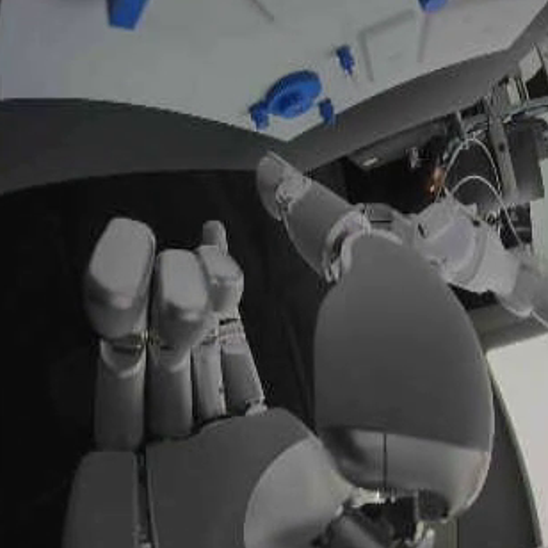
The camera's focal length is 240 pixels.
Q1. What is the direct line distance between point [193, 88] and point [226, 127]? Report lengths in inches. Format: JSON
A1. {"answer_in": 4.5}

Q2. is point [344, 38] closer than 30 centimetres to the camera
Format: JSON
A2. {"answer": true}

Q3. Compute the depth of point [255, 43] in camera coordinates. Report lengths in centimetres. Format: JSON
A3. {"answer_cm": 14.7}

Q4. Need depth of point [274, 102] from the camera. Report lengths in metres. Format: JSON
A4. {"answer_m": 0.226}

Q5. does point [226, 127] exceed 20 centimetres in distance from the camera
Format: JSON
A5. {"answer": true}

